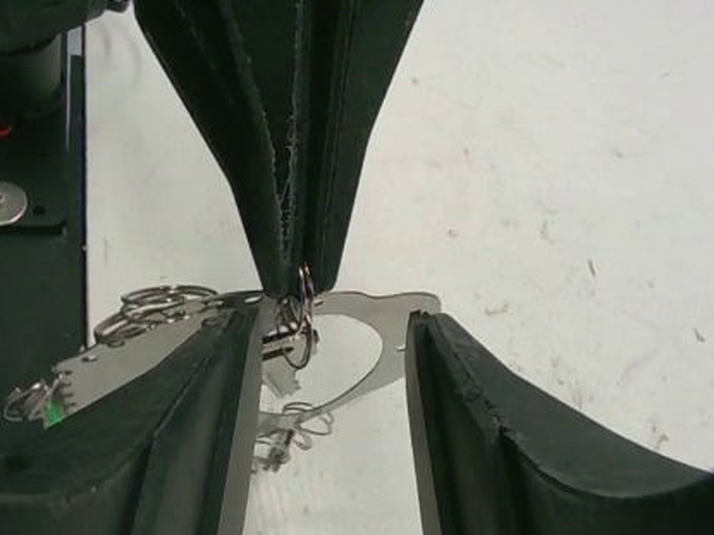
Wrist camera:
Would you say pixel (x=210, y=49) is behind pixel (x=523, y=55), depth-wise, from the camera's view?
no
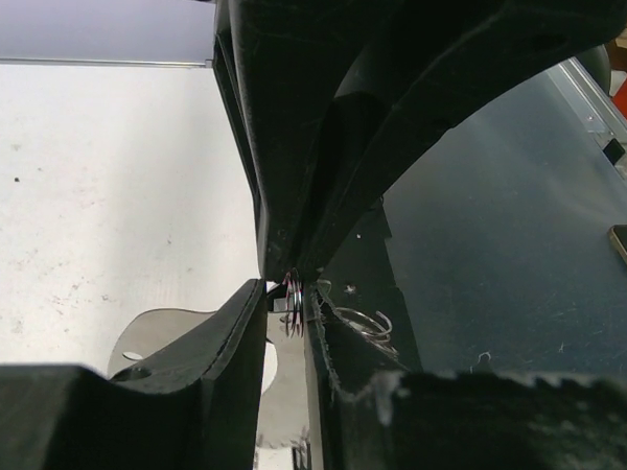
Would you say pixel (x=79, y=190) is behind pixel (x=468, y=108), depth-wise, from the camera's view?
yes
